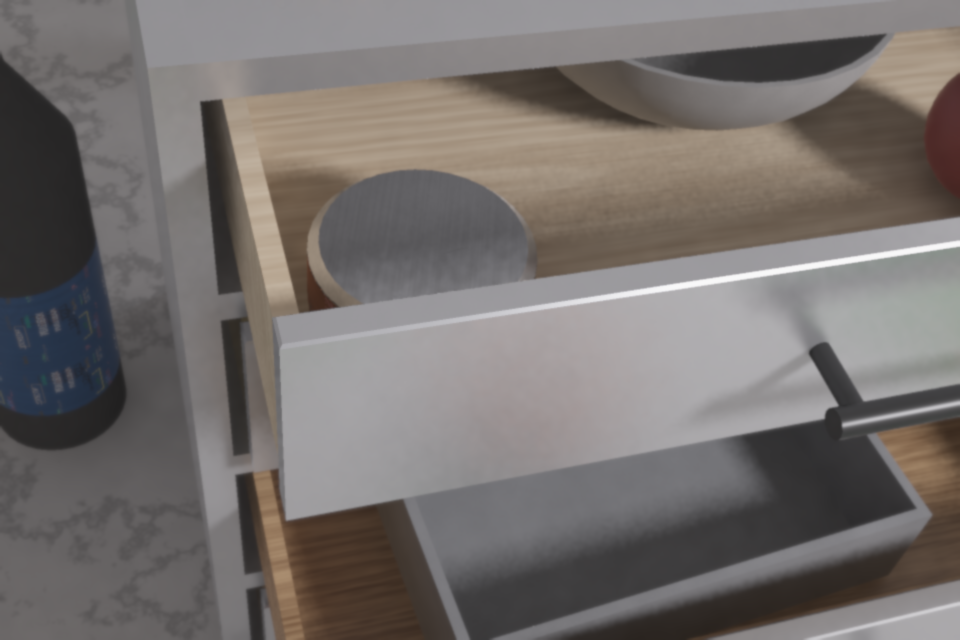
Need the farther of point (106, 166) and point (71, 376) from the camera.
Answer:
Point (106, 166).
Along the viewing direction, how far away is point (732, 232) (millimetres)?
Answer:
512 millimetres.
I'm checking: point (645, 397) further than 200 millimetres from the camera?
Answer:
Yes.
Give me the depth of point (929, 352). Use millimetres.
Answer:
436 millimetres.
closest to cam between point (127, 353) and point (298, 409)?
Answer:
Point (298, 409).
